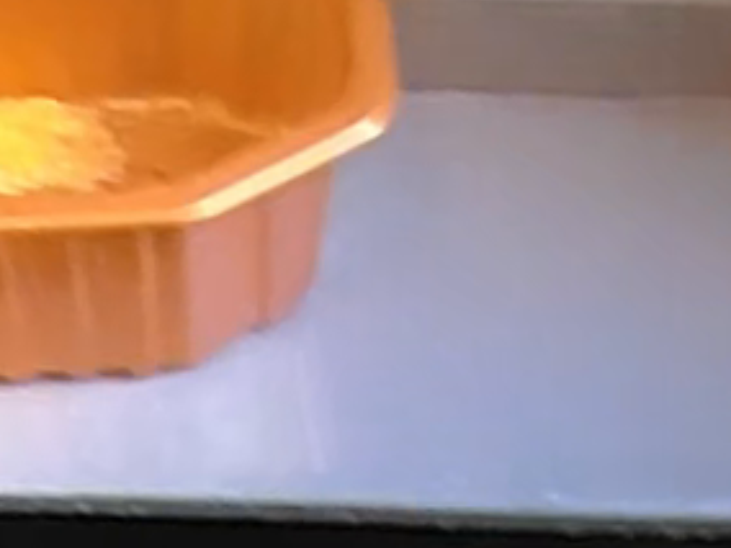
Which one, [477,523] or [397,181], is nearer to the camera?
[477,523]

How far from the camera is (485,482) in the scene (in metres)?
0.502

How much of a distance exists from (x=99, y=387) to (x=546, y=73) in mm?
211

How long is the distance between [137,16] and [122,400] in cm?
14.2

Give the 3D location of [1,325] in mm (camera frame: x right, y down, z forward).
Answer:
(-117, 17, 504)

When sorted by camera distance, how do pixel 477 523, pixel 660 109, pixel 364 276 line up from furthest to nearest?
pixel 660 109, pixel 364 276, pixel 477 523

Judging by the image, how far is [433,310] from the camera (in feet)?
1.806

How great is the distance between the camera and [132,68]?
1.899ft

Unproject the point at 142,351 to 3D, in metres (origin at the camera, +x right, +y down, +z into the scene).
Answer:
(-0.072, 0.025, 0.513)

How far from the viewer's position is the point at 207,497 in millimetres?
500

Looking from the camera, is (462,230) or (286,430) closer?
(286,430)

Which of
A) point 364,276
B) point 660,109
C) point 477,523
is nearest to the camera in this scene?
point 477,523

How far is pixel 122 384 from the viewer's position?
51.6 centimetres

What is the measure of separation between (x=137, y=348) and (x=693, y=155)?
22.7cm

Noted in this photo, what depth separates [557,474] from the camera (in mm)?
506

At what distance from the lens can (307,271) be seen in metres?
0.532

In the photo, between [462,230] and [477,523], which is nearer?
[477,523]

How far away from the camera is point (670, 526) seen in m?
0.498

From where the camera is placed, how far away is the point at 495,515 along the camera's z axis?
1.629 ft

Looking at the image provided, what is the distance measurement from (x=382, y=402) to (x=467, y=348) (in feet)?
0.127

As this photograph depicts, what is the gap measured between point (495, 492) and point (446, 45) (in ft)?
0.589

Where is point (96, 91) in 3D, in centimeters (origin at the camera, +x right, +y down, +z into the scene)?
(-10.0, -6.8, 58.5)

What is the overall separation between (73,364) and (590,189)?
0.205 meters
